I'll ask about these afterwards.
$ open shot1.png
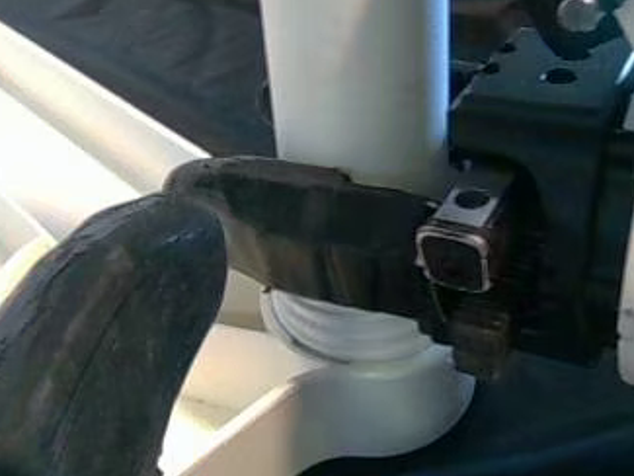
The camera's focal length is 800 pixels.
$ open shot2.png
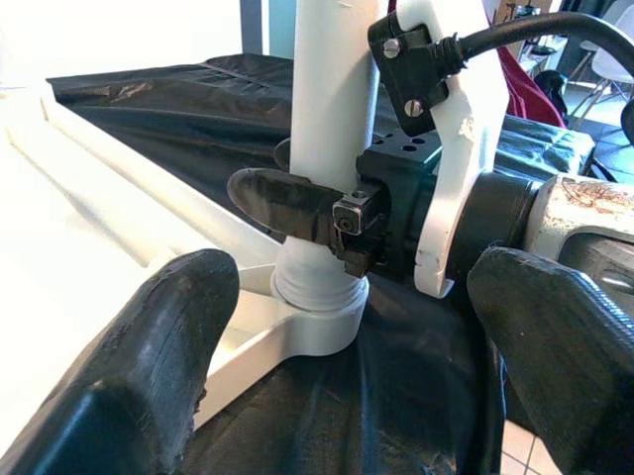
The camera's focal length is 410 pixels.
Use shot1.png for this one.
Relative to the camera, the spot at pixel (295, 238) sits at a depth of fifteen centimetres.
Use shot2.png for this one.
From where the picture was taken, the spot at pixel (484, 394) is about twenty centimetres away.
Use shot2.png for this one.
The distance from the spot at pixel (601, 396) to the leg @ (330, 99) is twelve centimetres.
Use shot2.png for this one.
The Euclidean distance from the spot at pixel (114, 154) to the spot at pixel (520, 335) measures thirty-two centimetres.
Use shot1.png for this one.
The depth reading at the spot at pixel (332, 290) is fifteen centimetres.
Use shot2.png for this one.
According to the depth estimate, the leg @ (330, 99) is fifteen centimetres from the camera.
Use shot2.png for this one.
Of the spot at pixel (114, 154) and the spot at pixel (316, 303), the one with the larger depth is the spot at pixel (114, 154).
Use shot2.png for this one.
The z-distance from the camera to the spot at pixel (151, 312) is seven centimetres.
